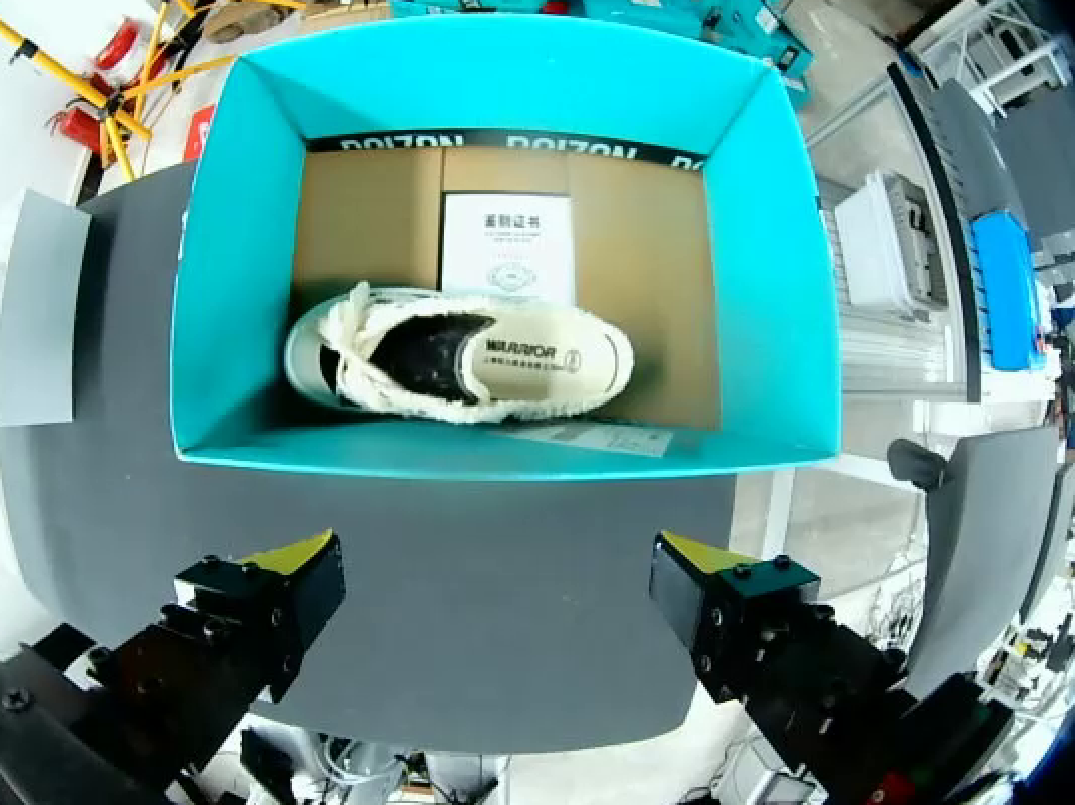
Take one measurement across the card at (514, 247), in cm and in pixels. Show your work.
Real size ≈ 11.1 cm
Edges: (442, 245), (572, 249)
Apparent size = √((572 − 442)² + (249 − 245)²) = 130 px
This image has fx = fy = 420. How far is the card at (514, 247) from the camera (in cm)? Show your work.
Depth = focal length × real size ÷ apparent size = 420 × 11.1 ÷ 130 = 35.9 cm
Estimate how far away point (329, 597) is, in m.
0.10
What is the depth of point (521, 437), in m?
0.26
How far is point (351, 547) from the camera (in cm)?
34.8
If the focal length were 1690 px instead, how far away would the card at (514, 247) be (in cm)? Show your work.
Depth = focal length × real size ÷ apparent size = 1690 × 11.1 ÷ 130 = 144.3 cm
